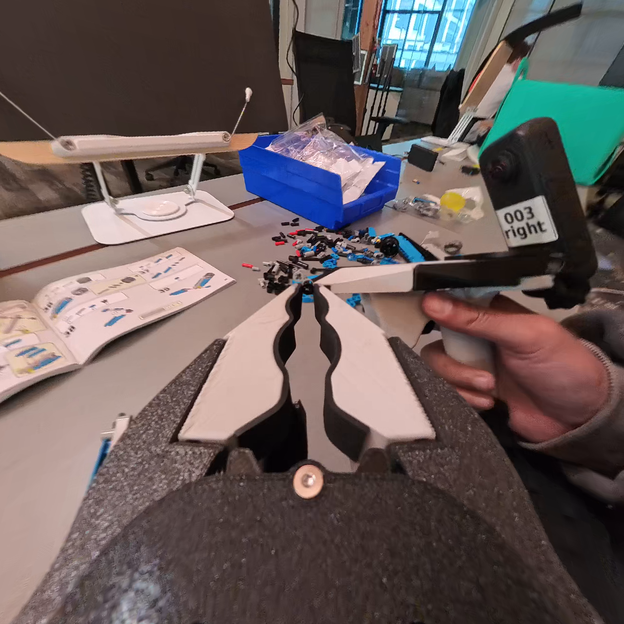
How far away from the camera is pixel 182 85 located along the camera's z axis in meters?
0.353

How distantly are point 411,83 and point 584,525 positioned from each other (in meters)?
6.430

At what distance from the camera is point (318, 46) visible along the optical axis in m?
1.320

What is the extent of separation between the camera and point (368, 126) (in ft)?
12.132

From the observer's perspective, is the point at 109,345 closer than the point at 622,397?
No

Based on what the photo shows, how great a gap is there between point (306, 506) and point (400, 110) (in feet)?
21.340

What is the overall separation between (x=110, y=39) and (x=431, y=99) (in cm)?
615.0

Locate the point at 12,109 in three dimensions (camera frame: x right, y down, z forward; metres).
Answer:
(-0.311, -0.211, 0.272)

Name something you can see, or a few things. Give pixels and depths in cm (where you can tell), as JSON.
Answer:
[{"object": "grey table", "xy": [169, 371]}, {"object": "open instruction booklet", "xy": [101, 304], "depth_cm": 28.7}, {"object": "white stand", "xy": [152, 216], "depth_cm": 45.8}]

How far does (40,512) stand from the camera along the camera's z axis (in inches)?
6.58

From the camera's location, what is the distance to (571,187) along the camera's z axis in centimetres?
16.4

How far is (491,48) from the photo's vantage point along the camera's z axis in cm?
452.4

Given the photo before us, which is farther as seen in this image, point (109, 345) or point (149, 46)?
point (149, 46)

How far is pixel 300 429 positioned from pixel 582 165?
1340 mm

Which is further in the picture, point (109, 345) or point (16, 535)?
point (109, 345)

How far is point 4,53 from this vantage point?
261 millimetres

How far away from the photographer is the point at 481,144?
124.2cm

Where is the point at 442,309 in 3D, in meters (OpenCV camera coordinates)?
(0.079, -0.001, 0.158)
